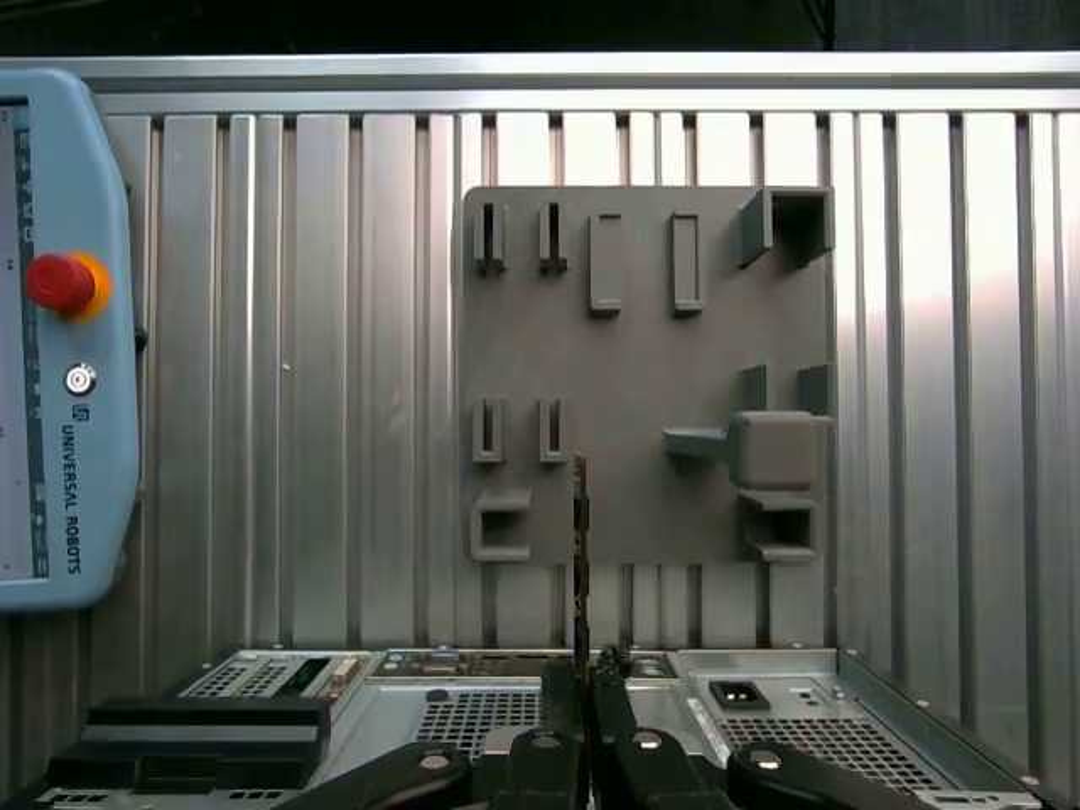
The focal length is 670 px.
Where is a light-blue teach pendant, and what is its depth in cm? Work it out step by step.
Location: (51, 338)
Edges: (70, 73), (70, 608)
Size in the image = 608 - 73 = 535 px
Actual size ≈ 28.9 cm
Distance from the camera = focal length * actual size / size in the image = 670 * 28.9 / 535 = 36.2 cm
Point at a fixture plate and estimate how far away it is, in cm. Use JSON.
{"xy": [642, 361], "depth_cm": 38.3}
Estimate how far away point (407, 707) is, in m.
0.302
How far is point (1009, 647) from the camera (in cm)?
38.3
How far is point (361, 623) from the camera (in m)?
0.386
